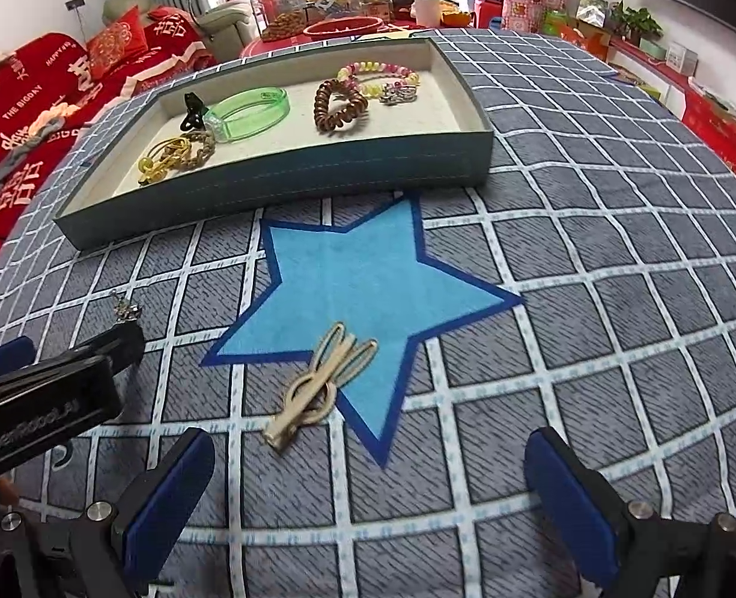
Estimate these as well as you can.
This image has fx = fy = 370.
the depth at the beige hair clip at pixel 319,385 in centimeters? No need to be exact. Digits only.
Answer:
13
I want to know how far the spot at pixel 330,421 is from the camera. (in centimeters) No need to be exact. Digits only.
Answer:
13
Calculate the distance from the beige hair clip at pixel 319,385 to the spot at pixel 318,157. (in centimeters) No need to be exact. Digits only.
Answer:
11
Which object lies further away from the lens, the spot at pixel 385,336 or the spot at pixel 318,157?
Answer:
spot at pixel 318,157
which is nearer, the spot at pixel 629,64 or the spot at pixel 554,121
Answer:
spot at pixel 554,121
